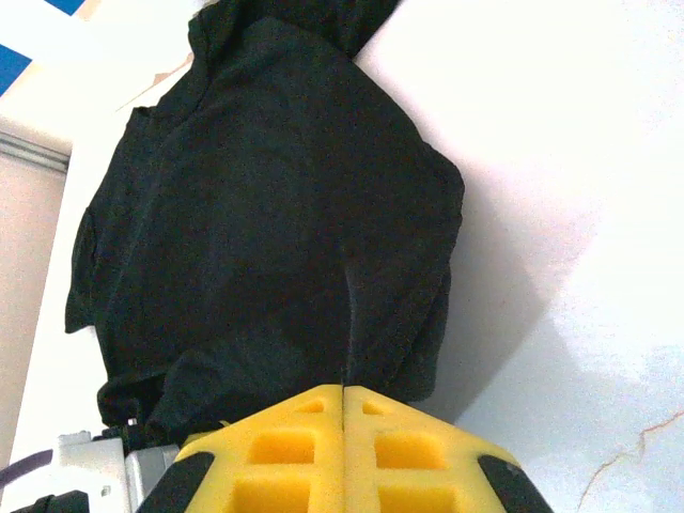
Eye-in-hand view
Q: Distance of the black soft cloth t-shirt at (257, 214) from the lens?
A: 15.7 in
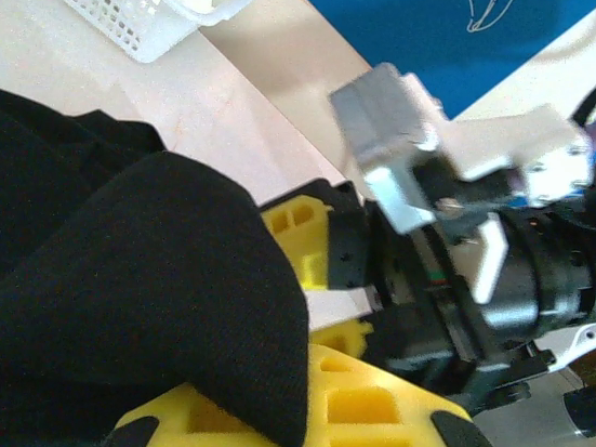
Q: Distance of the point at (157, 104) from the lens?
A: 17.8 in
